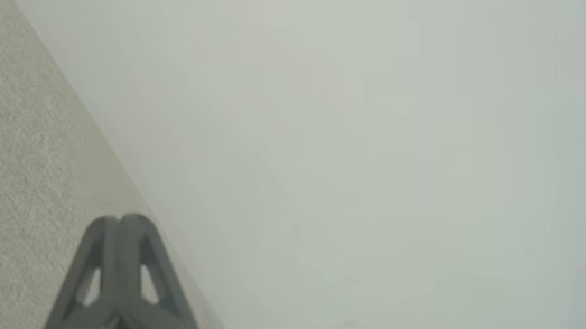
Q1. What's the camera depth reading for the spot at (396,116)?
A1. 0.683 m

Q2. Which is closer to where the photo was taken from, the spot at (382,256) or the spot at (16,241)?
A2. The spot at (16,241)

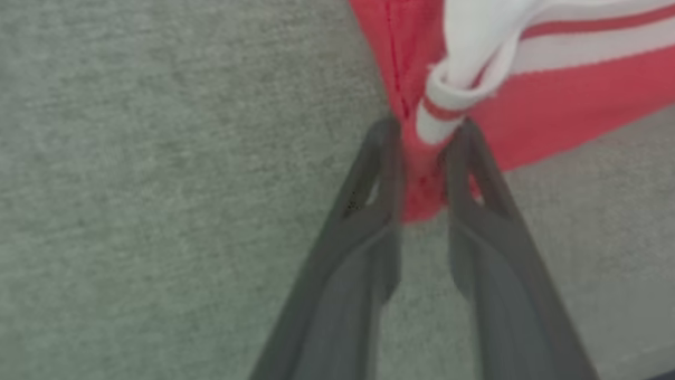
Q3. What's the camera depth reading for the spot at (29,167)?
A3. 0.101 m

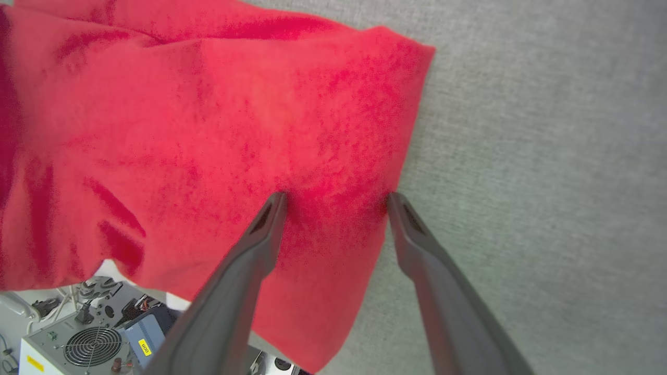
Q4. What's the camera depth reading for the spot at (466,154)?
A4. 0.110 m

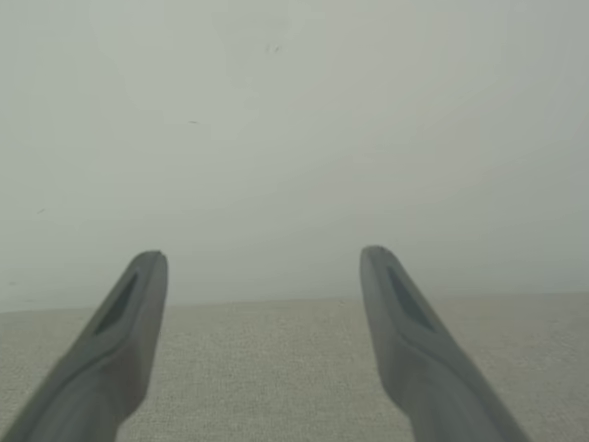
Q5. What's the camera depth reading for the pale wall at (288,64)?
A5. 0.605 m

